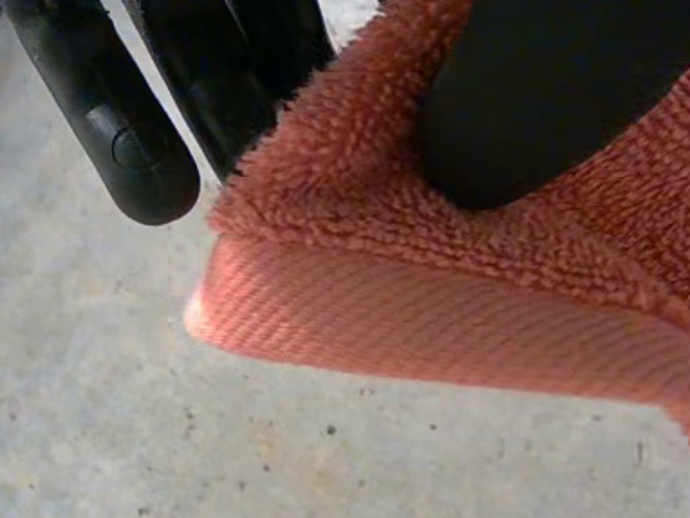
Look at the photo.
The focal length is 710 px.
Depth order question: does the spot at pixel 78,349 come after the spot at pixel 683,444 going away from the camera? Reply YES or NO. -> YES.
The spot at pixel 181,305 vs the spot at pixel 264,511: is the first one farther from the camera? Reply YES or NO. -> YES.
How far into the scene is the spot at pixel 436,423, counting from the camera? -> 533 mm.
From where this photo was taken, how far away is the spot at pixel 134,251? -> 768 mm.
Let me know the depth of the spot at pixel 224,378. -> 638 mm.
Measure how far the spot at pixel 683,444 and the spot at pixel 78,349 are from each other. -> 568 mm.
